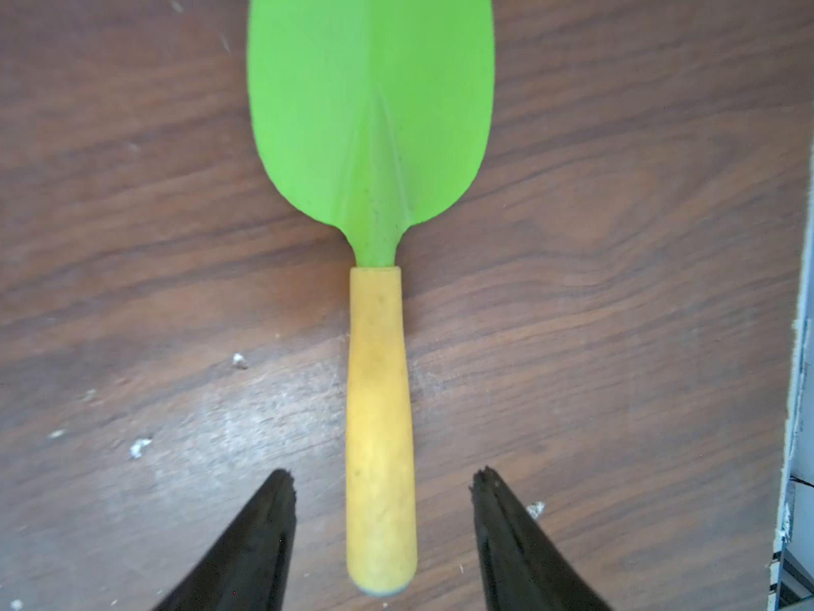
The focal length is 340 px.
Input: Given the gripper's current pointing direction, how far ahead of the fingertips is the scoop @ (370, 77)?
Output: 56 millimetres.
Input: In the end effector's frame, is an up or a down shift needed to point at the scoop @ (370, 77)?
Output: Up.
